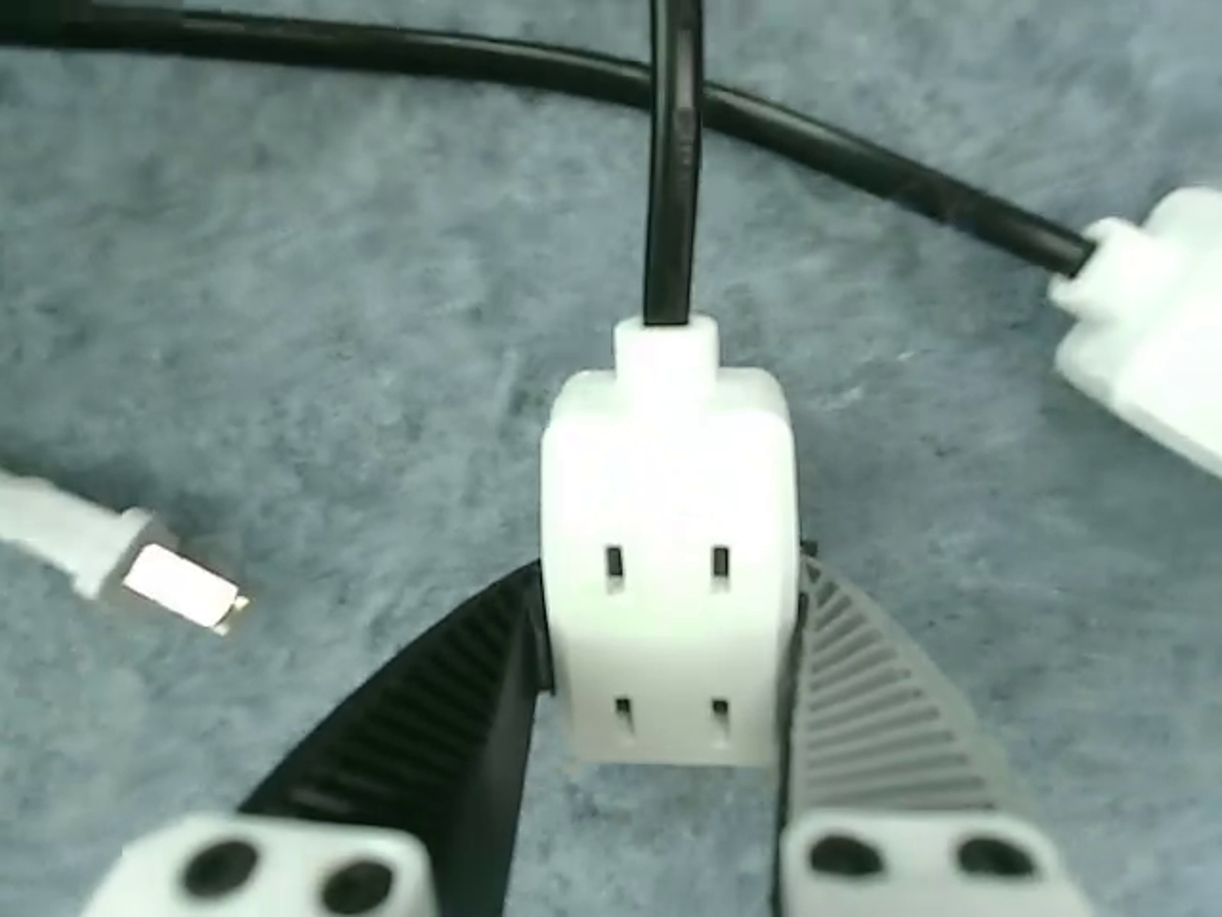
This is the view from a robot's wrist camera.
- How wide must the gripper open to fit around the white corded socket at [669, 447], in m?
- 0.031 meters
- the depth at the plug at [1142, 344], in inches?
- 3.9 inches
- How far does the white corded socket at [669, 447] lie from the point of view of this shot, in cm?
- 10.1 centimeters
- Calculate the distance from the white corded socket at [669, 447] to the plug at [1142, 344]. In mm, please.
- 56 millimeters
